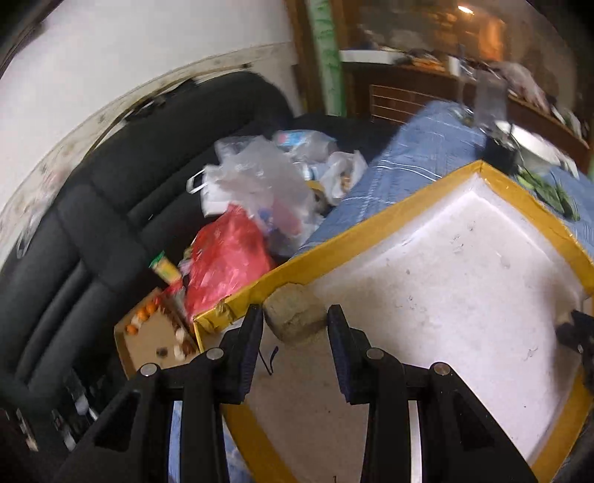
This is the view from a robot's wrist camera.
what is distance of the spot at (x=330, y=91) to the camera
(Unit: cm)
The range from the camera to the spot at (x=330, y=91) is 105.9 cm.
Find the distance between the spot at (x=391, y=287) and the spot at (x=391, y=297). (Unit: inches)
Going straight from the spot at (x=391, y=287) to the spot at (x=391, y=297) covers 0.3 in.
